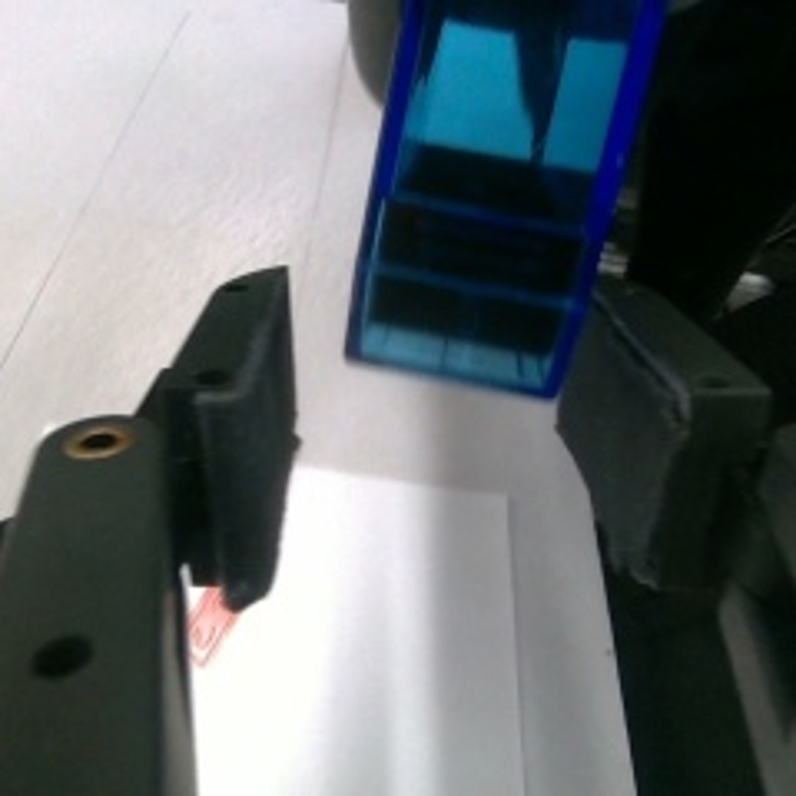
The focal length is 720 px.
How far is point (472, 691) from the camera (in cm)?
19.7
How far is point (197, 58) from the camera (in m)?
0.377
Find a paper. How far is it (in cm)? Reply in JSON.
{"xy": [353, 684], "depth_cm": 19.2}
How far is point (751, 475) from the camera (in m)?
0.084
